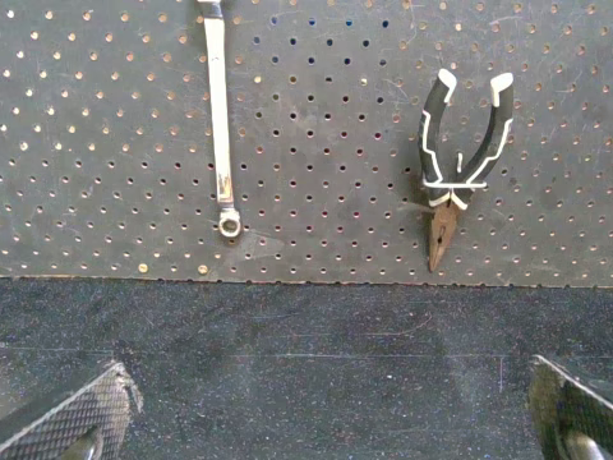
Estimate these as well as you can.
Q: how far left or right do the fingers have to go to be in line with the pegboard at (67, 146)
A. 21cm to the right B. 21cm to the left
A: B
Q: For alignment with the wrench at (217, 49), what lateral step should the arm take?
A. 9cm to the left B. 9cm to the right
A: A
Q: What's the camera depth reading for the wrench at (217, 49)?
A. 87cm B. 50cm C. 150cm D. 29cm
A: D
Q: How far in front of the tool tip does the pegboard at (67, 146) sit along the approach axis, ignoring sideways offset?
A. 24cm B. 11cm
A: A
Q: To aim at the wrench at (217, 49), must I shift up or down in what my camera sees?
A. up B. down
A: A
